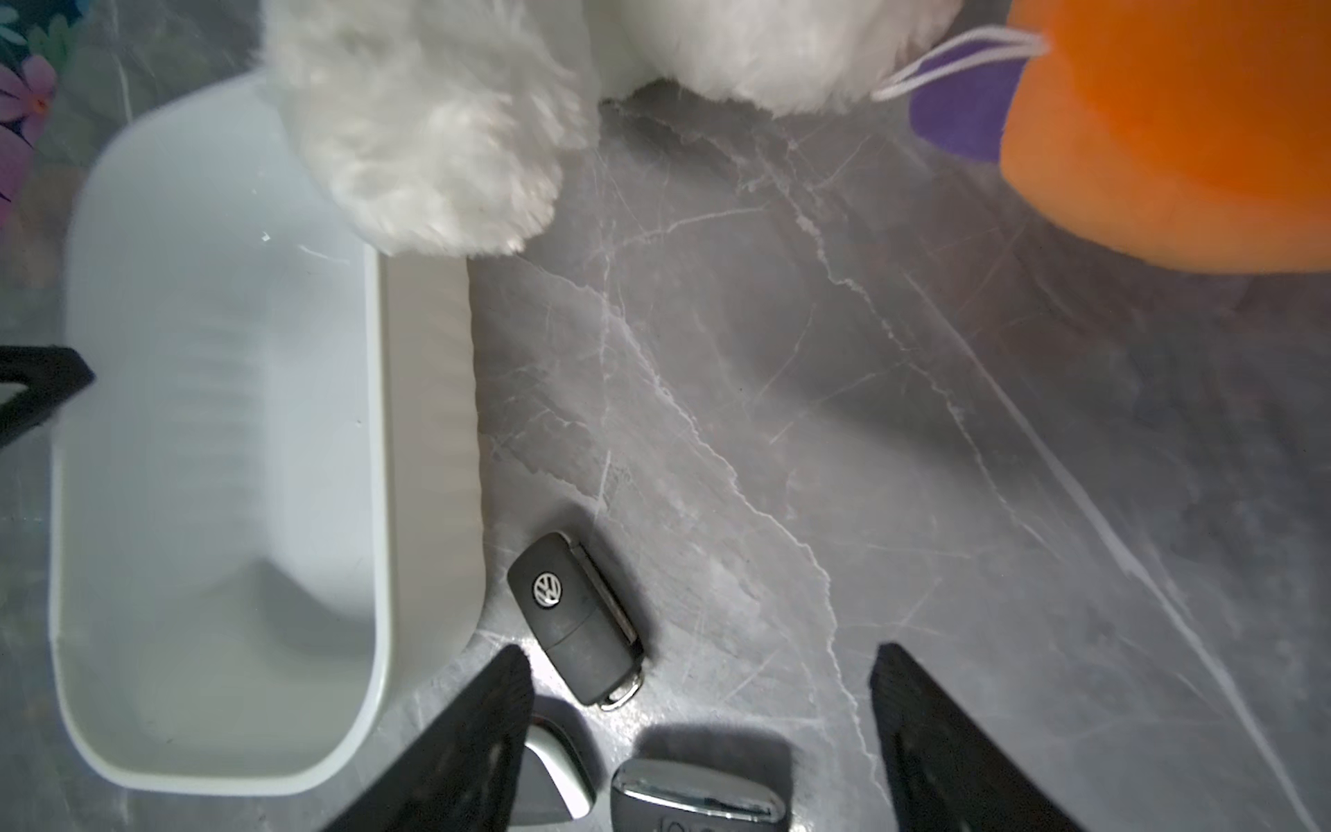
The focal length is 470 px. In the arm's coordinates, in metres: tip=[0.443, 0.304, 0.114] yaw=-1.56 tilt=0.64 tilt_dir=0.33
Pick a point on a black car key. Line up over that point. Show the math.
Black car key: at (575, 616)
Spot straight below the gripper: (738, 577)
Gap right in the image ≈ -0.063 m
Gap up in the image ≈ -0.014 m
Image right, in the arm's axes = (cos(yaw), sin(yaw)) = (cos(-1.56), sin(-1.56)) = (0.011, -1.000)
Image up, in the arm's axes = (-sin(yaw), cos(yaw)) = (1.000, 0.011)
Move = gap right · image right + gap up · image up = -0.063 · (0.011, -1.000) + (-0.014) · (1.000, 0.011) = (-0.015, 0.063) m
New position = tip + move = (0.443, 0.304) + (-0.015, 0.063) = (0.428, 0.367) m
Length of the move = √((-0.015)² + 0.063²) = 0.065 m
Lined up before the move (within 0.02 m)? 0.065 ≥ 0.02, so no
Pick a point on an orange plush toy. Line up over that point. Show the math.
Orange plush toy: at (1158, 108)
Spot straight below the gripper: (738, 577)
Gap right in the image ≈ 0.108 m
Gap up in the image ≈ 0.116 m
Image right, in the arm's axes = (cos(yaw), sin(yaw)) = (cos(-1.56), sin(-1.56)) = (0.011, -1.000)
Image up, in the arm's axes = (-sin(yaw), cos(yaw)) = (1.000, 0.011)
Move = gap right · image right + gap up · image up = 0.108 · (0.011, -1.000) + 0.116 · (1.000, 0.011) = (0.117, -0.107) m
New position = tip + move = (0.443, 0.304) + (0.117, -0.107) = (0.560, 0.197) m
Length of the move = √(0.117² + (-0.107)²) = 0.159 m
Lined up before the move (within 0.02 m)? 0.159 ≥ 0.02, so no
